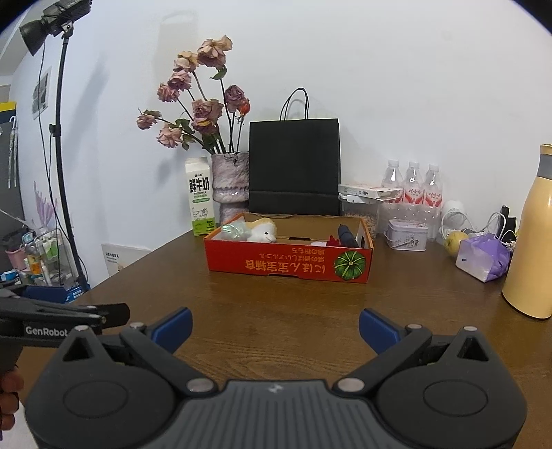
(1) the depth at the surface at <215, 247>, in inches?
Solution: ~19.9in
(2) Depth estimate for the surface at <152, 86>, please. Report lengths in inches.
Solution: ~31.3in
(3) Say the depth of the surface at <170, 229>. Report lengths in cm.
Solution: ~101.2cm
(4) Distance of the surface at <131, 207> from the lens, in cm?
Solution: ~104.4cm
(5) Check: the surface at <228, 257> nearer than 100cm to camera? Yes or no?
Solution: yes
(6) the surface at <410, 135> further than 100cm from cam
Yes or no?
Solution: no
